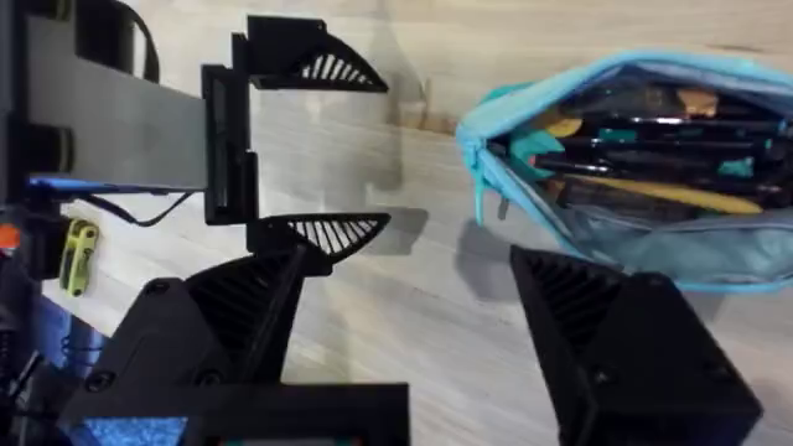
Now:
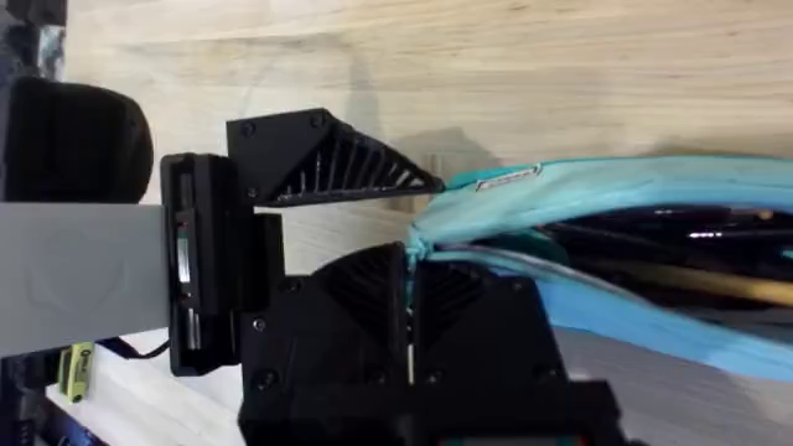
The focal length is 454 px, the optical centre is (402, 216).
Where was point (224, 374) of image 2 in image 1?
hidden
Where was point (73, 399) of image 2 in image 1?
[73, 293]
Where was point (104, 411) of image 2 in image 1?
[102, 305]
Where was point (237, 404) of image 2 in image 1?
hidden
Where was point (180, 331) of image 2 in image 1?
[230, 171]
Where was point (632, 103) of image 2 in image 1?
[591, 41]
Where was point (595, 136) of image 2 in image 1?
[559, 67]
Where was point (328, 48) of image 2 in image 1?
out of view
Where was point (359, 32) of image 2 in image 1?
out of view
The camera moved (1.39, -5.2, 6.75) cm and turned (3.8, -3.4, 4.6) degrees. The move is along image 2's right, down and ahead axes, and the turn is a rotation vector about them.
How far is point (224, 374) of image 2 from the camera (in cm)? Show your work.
Match in image 1: hidden, so can't triangulate
Depth ≈ 45.6 cm
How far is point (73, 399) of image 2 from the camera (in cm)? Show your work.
Match in image 1: (73, 293)
Lens distortion: small
With the camera's turn undone = (73, 293) rotated by (-3.8, 3.4, -4.6) degrees = (116, 345)
Parallax in y = 345 − 399 = -54 px
Pixels from centre = 345 − 216 = 129 px
Depth = (focal length × move down − pixels from centre × move ahead) ÷ parallax = (454 × (-5.2) − 129 × 6.75) ÷ (-54) = (-2360.8 − 870.75) ÷ (-54) = -3231.55 ÷ (-54) = 59.8 cm
